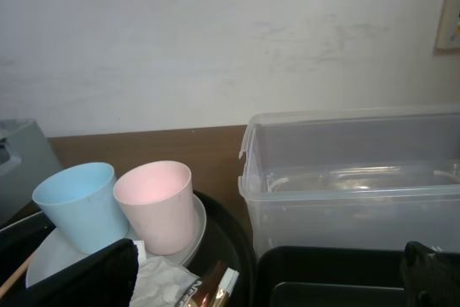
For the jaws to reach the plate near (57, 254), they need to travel 24.1 cm to the left, 16.4 cm down and 16.3 cm forward.
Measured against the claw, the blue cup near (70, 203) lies left.
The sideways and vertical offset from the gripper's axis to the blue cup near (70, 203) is 19.0 cm to the left and 8.2 cm down.
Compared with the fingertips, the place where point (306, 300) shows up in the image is lower.
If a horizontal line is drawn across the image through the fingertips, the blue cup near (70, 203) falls above it.
